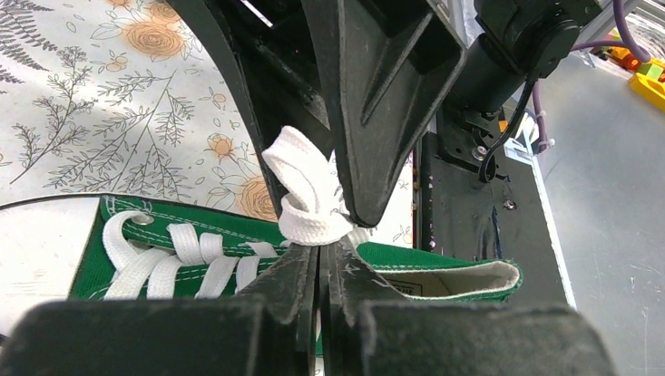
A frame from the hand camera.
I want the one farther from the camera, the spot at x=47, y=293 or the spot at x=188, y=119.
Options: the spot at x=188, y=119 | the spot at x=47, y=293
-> the spot at x=188, y=119
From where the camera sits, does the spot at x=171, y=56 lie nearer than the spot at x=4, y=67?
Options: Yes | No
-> No
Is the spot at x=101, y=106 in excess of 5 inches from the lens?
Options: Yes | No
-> Yes
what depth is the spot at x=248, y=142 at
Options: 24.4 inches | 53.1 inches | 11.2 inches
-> 11.2 inches
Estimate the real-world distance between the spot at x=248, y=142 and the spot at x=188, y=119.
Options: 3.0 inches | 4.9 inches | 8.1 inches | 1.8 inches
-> 1.8 inches
